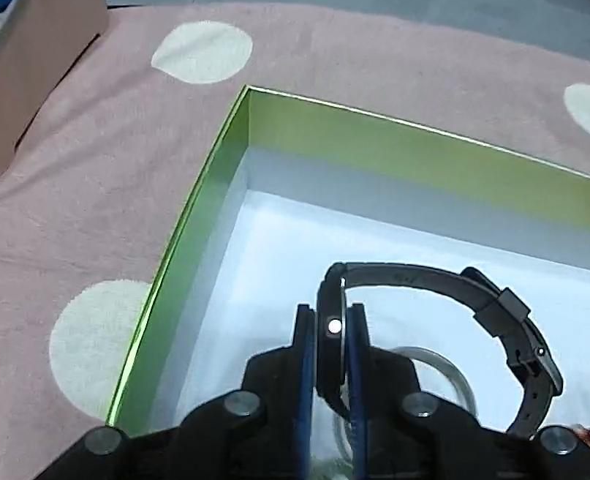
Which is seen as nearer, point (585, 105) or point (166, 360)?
point (166, 360)

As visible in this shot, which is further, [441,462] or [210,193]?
[210,193]

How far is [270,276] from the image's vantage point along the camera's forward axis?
21.5 cm

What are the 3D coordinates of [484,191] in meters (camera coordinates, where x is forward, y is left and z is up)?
(0.195, -0.088, 0.022)

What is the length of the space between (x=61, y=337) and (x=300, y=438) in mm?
162

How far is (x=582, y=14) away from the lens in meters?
1.33

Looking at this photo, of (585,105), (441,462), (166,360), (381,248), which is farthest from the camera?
(585,105)

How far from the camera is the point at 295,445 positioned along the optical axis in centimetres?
7.3

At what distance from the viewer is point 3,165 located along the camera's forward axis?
9.03 inches

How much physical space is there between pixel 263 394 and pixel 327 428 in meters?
0.11

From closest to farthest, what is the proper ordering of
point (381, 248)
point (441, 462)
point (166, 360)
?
point (441, 462), point (166, 360), point (381, 248)

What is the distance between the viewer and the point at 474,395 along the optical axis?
0.19 metres

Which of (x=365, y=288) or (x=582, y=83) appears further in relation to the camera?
(x=582, y=83)

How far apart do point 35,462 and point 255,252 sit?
0.492 ft

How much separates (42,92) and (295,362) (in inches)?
10.14

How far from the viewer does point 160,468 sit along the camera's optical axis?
0.236ft

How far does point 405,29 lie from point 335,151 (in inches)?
7.46

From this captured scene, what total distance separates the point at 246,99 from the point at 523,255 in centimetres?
17.2

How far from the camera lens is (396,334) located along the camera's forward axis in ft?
0.67

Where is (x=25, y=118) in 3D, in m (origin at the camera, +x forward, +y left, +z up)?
(0.241, 0.173, 0.073)

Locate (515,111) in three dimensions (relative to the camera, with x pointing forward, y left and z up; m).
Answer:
(0.296, -0.163, 0.094)

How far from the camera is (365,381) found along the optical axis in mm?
89

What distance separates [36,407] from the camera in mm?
173
